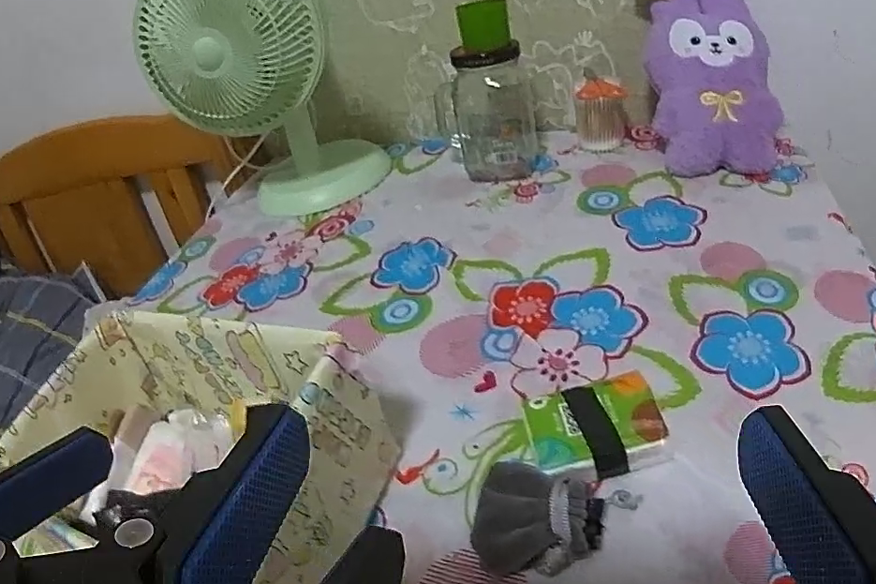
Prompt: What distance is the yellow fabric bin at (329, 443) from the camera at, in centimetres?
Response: 24.9 centimetres

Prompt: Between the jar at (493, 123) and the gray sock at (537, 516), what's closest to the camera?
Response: the gray sock

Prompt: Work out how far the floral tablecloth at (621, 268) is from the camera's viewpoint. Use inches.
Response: 17.8 inches

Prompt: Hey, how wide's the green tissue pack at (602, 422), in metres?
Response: 0.073 metres

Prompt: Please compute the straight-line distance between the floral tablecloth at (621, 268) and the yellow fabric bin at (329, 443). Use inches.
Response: 10.8 inches

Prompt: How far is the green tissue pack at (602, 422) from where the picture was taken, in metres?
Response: 0.297 metres

